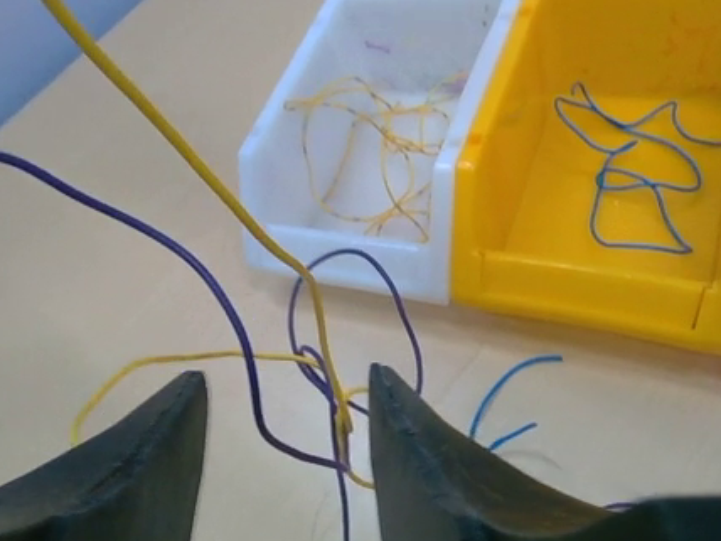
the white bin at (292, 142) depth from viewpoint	38 cm
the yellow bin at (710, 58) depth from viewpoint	36 cm
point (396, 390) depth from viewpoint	13 cm
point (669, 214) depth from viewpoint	34 cm
